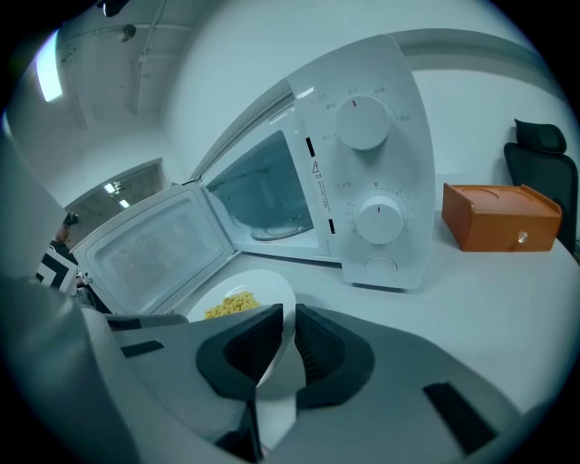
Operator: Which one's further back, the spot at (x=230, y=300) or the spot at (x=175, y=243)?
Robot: That would be the spot at (x=175, y=243).
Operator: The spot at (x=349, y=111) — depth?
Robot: The camera is 6.9 cm from the spot at (x=349, y=111).
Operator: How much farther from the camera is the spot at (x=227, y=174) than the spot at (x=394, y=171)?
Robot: Estimated 21.0 cm.
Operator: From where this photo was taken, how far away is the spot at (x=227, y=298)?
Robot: Roughly 14.8 cm.
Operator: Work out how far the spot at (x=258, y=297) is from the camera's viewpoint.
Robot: Estimated at 14.0 cm.
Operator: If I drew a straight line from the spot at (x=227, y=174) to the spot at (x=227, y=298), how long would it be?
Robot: Looks like 27.6 cm.
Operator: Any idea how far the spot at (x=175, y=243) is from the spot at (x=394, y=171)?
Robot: Best guess: 41.6 cm.
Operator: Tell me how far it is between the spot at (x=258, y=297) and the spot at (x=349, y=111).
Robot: Best guess: 18.2 cm.
